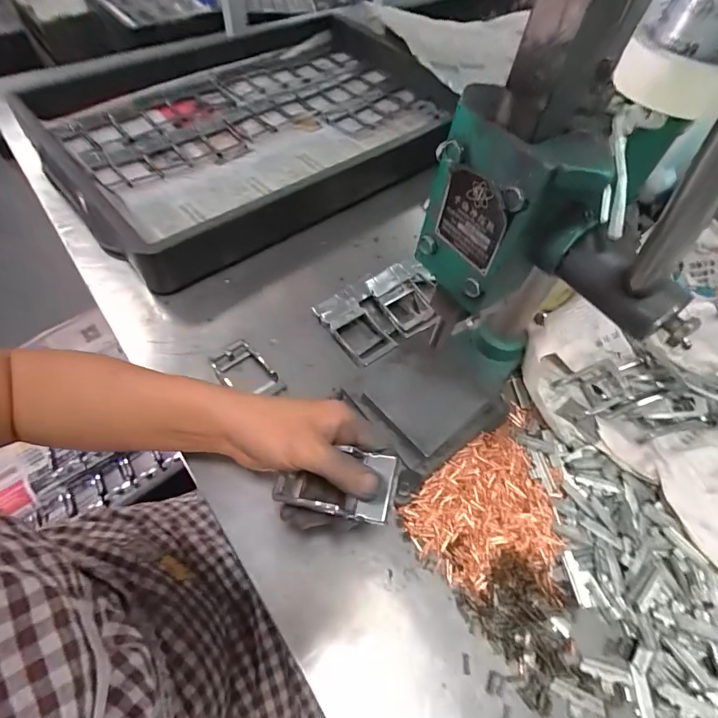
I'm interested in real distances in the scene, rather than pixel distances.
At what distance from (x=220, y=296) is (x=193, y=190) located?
6.74 inches

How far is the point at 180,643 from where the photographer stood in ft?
1.159

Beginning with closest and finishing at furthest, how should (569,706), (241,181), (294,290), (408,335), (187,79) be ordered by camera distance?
(569,706)
(408,335)
(294,290)
(241,181)
(187,79)

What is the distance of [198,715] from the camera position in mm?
328

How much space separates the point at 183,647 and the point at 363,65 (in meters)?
0.788

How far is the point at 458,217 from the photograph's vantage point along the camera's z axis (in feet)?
0.683

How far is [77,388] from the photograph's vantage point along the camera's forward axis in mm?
313

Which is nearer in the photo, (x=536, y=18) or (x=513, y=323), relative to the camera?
(x=536, y=18)

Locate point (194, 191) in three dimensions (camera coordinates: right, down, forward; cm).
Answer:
(-20.2, -20.5, 51.7)

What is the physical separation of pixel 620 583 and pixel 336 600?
207mm

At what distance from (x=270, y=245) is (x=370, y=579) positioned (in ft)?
1.151

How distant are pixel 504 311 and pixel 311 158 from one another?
360mm

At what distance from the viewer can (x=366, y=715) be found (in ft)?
0.880

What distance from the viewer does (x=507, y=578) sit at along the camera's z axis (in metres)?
0.307

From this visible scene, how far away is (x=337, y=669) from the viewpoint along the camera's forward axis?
0.280 meters

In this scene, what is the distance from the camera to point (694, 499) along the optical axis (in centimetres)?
33.8

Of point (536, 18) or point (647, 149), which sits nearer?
point (536, 18)

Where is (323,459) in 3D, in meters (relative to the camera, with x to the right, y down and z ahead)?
(-0.021, 0.059, 0.250)

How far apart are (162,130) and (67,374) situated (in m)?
0.397

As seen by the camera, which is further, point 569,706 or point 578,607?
point 578,607

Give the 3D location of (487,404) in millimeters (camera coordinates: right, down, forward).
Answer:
(104, 37, 343)

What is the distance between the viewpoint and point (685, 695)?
0.277 meters

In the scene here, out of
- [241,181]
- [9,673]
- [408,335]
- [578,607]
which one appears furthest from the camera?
[241,181]
